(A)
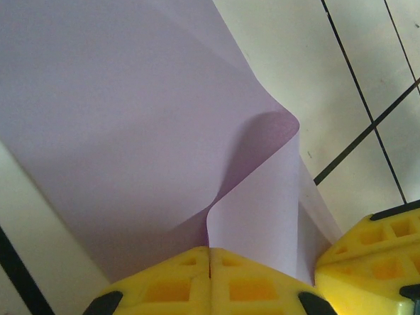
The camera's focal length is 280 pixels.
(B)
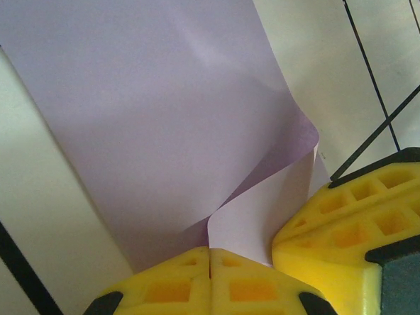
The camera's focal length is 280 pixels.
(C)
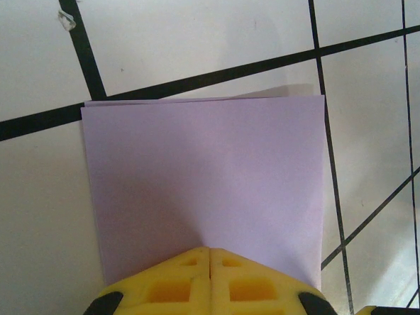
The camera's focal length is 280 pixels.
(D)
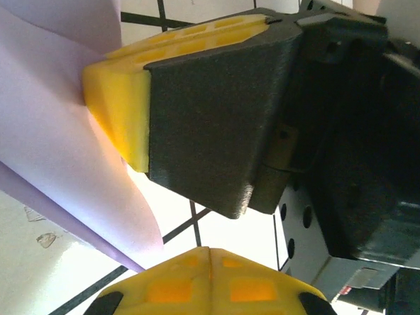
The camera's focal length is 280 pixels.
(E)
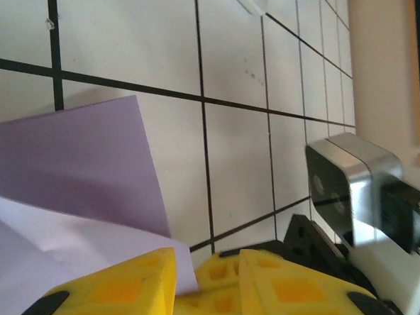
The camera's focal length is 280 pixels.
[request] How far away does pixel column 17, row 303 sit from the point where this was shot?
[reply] 104 mm
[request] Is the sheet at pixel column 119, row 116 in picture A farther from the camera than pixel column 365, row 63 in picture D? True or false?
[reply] True
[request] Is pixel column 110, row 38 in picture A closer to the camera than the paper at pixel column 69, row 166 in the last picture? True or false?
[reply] True
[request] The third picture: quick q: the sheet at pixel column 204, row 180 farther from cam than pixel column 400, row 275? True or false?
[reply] False
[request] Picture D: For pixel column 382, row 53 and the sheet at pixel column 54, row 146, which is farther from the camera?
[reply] The sheet at pixel column 54, row 146
